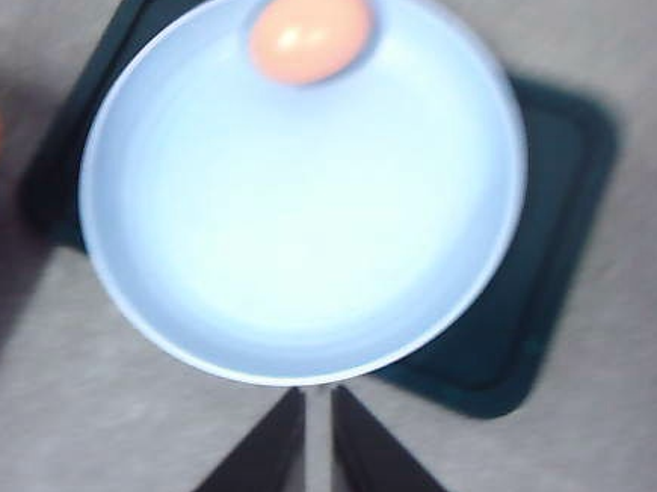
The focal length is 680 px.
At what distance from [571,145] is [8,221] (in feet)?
0.921

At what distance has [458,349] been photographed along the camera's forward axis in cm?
30.5

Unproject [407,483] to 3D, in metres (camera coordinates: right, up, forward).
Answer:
(0.010, -0.030, 0.087)

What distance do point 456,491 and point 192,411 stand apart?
122 mm

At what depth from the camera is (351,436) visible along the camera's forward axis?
101mm

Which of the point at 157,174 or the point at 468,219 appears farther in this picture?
the point at 157,174

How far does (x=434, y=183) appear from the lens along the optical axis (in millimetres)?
319

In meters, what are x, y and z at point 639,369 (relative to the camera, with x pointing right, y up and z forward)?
(0.134, -0.053, 0.299)

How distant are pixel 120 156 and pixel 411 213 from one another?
0.142m

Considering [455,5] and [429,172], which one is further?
[455,5]

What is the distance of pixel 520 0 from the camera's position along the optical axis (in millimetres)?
350

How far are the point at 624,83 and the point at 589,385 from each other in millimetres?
146

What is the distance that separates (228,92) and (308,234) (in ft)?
0.277

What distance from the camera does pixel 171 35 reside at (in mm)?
330

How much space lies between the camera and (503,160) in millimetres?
301

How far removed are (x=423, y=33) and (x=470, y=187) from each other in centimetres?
7.7

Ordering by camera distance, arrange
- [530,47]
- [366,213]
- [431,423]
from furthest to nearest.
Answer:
[530,47] > [366,213] > [431,423]

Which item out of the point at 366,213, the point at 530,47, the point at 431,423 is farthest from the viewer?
the point at 530,47

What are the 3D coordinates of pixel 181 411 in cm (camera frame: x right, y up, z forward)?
(-6.7, -7.6, 31.3)

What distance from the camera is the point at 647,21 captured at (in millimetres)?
341

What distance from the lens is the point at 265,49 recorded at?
0.313m

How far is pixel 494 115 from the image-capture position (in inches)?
12.04

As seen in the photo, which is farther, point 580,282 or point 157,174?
point 157,174
